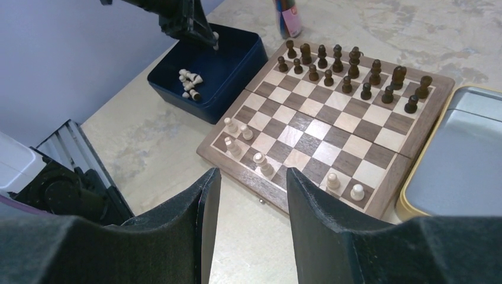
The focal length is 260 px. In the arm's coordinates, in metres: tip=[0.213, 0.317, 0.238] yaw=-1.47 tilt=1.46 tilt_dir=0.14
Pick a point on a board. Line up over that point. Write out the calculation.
Board: pixel (327, 132)
Going straight down, the gripper lands at: (307, 246)
Error right in the picture ≈ 0.048 m
Error up in the picture ≈ 0.150 m
Picture right, in the arm's axes = (cos(yaw), sin(yaw)) = (cos(-1.47), sin(-1.47)) = (0.101, -0.995)
Picture up, in the arm's axes = (-sin(yaw), cos(yaw)) = (0.995, 0.101)
Move = error right × picture right + error up × picture up = 0.048 × (0.101, -0.995) + 0.150 × (0.995, 0.101) = (0.154, -0.033) m
Target = tip + move = (0.213, 0.317) + (0.154, -0.033) = (0.367, 0.284) m
Distance to move = √(0.154² + (-0.033)²) = 0.157 m
Lined up to begin with (within 0.02 m)? 0.157 ≥ 0.02, so no
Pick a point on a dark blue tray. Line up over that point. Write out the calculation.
Dark blue tray: pixel (229, 78)
Going straight down, the gripper lands at: (307, 246)
Error right in the picture ≈ -0.097 m
Error up in the picture ≈ 0.268 m
Picture right, in the arm's axes = (cos(yaw), sin(yaw)) = (cos(-1.47), sin(-1.47)) = (0.101, -0.995)
Picture up, in the arm's axes = (-sin(yaw), cos(yaw)) = (0.995, 0.101)
Move = error right × picture right + error up × picture up = -0.097 × (0.101, -0.995) + 0.268 × (0.995, 0.101) = (0.257, 0.124) m
Target = tip + move = (0.213, 0.317) + (0.257, 0.124) = (0.470, 0.441) m
Distance to move = √(0.257² + 0.124²) = 0.285 m
Lined up to begin with (within 0.02 m)? 0.285 ≥ 0.02, so no
